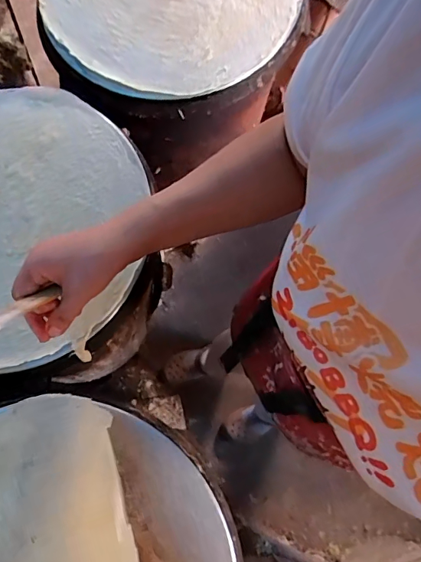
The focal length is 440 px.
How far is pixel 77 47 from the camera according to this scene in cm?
62.7

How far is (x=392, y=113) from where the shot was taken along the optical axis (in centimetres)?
25.1

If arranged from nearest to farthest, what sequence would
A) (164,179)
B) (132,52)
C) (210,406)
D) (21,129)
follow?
(21,129) < (132,52) < (164,179) < (210,406)

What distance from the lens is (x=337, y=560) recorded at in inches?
48.36

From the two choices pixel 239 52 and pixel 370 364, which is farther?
pixel 239 52

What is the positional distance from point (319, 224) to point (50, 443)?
0.34 meters

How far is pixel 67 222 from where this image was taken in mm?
517

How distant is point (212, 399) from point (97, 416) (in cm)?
98.1

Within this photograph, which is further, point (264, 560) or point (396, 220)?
point (264, 560)

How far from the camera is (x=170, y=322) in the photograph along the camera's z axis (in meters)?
1.34

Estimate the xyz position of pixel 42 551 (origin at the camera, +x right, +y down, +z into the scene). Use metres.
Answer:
(-0.168, 0.272, 0.388)

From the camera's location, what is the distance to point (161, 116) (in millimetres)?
645

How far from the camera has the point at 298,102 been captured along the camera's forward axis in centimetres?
37.6

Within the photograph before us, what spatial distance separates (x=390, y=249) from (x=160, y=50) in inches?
20.16

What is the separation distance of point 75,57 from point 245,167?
1.241ft

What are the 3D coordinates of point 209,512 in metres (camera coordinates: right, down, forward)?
(-0.004, 0.253, 0.457)

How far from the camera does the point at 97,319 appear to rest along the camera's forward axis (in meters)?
0.49

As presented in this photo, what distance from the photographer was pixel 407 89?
9.54 inches

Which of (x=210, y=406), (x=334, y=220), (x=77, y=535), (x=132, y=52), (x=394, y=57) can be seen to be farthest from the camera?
(x=210, y=406)

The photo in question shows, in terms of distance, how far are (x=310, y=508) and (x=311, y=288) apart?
1.19 metres

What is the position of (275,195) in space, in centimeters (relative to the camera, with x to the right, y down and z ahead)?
(5.3, -7.4, 42.3)

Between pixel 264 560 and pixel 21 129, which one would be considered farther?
pixel 264 560
